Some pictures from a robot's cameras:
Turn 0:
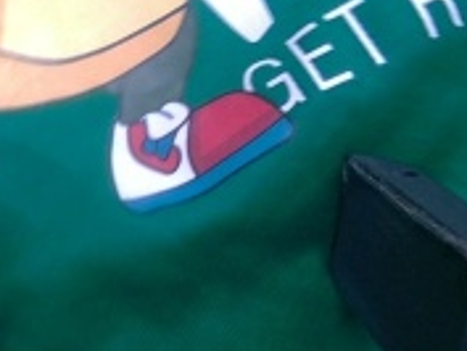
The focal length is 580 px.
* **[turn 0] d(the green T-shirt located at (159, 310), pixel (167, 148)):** 2.7 centimeters
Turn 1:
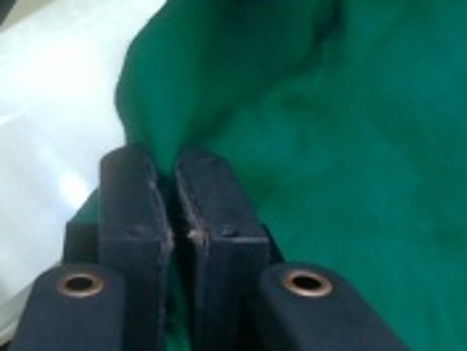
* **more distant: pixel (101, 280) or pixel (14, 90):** Pixel (14, 90)
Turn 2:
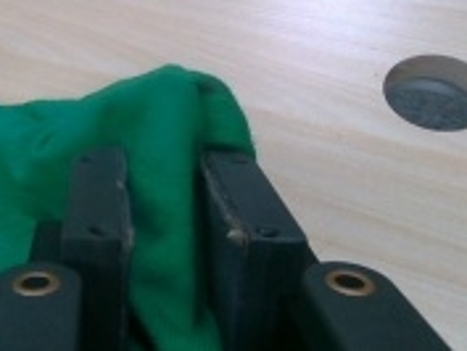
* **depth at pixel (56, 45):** 33.9 centimeters
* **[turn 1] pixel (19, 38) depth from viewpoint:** 33.5 centimeters
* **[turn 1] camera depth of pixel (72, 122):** 29.9 centimeters
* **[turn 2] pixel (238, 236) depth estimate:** 8.2 centimeters
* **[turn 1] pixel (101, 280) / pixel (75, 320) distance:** 0.8 centimeters
